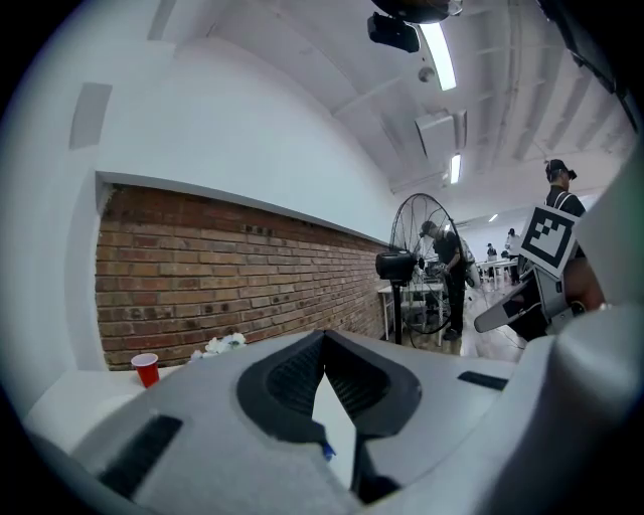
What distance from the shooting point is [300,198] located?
3.030 feet

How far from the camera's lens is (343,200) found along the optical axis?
1343 mm

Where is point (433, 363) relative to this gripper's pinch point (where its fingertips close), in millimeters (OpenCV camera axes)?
(46, -2, -55)

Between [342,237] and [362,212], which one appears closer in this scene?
[342,237]

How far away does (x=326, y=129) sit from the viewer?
137.6 centimetres

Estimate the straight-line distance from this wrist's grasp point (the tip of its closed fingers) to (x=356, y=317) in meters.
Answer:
1.517

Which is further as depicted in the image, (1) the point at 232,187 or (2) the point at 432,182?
(2) the point at 432,182

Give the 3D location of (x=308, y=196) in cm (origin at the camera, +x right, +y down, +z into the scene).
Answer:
(-9.3, -40.8, 98.3)

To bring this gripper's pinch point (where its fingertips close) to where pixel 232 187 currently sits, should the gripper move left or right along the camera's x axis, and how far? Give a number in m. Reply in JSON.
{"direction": "left", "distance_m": 0.418}

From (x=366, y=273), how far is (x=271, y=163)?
1.509 meters

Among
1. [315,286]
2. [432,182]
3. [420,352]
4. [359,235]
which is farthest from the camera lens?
[432,182]

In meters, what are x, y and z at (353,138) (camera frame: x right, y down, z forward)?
(0.493, -1.864, 2.002)

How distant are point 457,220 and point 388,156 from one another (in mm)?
2880

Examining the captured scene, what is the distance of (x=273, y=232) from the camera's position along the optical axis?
0.916 meters

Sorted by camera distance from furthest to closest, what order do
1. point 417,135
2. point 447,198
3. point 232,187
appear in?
point 447,198
point 417,135
point 232,187

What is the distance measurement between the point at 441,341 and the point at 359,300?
126.4 centimetres

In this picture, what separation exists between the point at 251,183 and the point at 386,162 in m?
3.038

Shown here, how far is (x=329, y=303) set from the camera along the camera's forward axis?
1.198m

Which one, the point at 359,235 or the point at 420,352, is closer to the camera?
the point at 420,352

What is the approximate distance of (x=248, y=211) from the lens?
805mm

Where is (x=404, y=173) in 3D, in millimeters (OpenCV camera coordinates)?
(1880, -1922, 2991)

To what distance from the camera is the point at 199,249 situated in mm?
590

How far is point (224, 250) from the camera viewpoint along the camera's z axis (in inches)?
26.83

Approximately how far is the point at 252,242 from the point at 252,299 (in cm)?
30.9

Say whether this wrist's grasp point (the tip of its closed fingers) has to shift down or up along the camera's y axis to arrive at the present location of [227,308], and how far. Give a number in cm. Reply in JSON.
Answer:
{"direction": "down", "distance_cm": 19.6}

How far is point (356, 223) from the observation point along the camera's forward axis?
1471mm

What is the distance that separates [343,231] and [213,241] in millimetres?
1164
